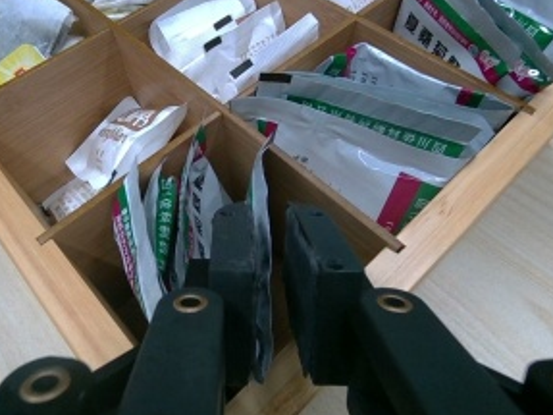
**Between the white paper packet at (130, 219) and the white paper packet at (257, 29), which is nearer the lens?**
the white paper packet at (130, 219)

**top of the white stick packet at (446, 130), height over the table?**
0.084m

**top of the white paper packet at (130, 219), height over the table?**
0.081m

